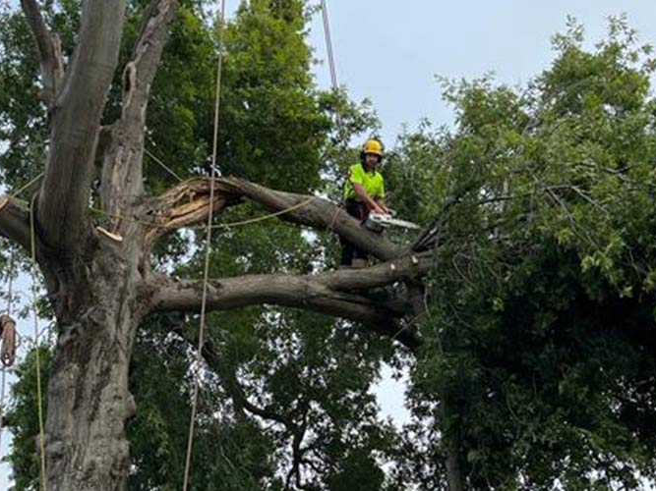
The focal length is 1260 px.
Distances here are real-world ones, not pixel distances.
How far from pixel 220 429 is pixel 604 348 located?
3.60 metres

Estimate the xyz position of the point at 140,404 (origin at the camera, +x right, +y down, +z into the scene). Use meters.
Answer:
(-1.56, 1.32, 10.37)

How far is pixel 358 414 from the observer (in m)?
11.7

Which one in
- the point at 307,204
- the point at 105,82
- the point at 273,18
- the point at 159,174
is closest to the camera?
the point at 105,82

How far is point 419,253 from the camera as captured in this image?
9.16 m

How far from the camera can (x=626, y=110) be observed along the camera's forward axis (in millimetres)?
10345

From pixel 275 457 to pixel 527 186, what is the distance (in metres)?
4.46

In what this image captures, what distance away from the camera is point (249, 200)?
943 cm

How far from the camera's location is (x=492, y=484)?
8428 millimetres

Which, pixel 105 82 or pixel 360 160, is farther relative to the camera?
pixel 360 160

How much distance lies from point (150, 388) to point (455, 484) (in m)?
2.98

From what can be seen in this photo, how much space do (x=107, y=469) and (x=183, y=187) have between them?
235 cm

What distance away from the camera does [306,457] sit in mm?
11746

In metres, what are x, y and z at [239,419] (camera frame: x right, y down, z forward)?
(-0.77, 1.53, 10.98)

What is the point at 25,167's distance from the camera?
11.1 meters

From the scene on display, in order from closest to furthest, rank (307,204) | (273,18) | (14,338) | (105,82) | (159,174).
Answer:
(105,82) → (14,338) → (307,204) → (159,174) → (273,18)

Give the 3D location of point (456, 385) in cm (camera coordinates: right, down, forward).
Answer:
(86, 94, 849)

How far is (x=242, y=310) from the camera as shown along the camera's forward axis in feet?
38.8

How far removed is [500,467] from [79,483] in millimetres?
2896

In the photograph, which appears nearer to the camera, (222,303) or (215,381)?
(222,303)

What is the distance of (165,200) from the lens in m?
8.52

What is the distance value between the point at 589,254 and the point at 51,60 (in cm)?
334
